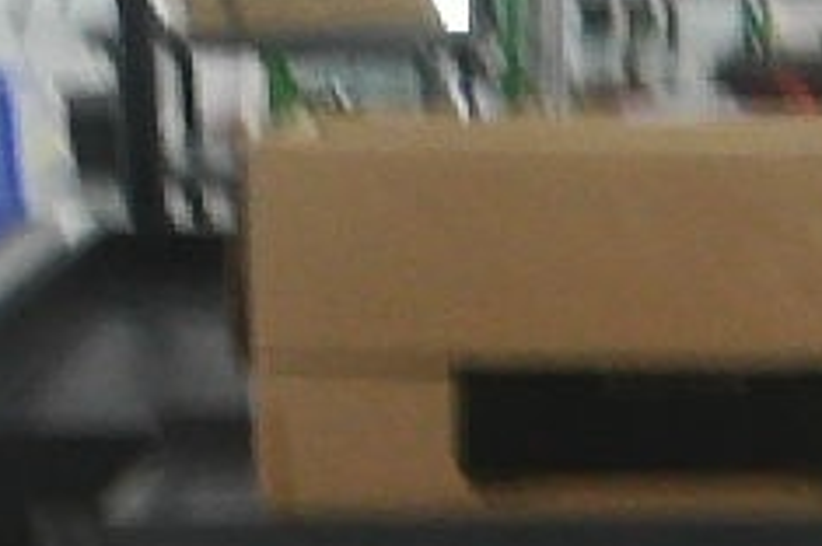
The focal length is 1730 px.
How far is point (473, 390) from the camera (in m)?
0.95
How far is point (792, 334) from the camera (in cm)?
95.2
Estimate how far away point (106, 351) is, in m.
1.61
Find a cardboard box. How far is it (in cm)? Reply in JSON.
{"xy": [606, 264], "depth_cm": 93.2}
